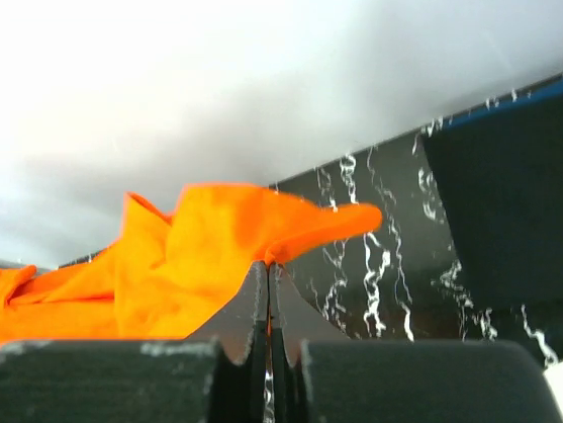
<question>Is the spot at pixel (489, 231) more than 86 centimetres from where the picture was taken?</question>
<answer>No.</answer>
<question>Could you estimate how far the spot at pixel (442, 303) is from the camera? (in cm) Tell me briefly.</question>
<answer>About 51.3 centimetres.</answer>
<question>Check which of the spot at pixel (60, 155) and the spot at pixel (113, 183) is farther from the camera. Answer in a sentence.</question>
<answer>The spot at pixel (113, 183) lies farther out.</answer>
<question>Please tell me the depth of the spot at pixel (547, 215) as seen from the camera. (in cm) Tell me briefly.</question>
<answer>Roughly 42.5 centimetres from the viewpoint.</answer>
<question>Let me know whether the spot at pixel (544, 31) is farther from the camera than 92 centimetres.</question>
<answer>No.</answer>
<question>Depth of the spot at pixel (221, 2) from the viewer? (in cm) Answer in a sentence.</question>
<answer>It's 37.4 centimetres away.</answer>
